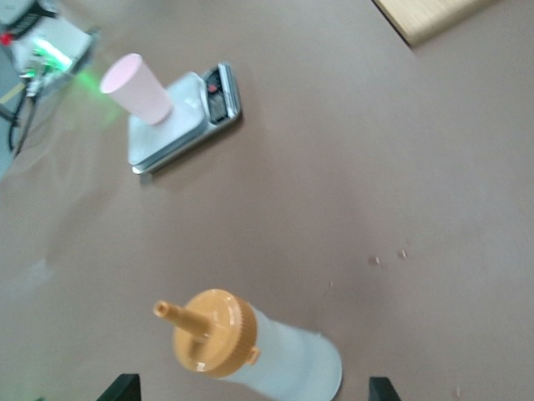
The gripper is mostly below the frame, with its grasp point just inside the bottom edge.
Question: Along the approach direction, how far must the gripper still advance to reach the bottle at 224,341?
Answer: 61 mm

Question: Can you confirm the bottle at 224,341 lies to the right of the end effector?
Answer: no

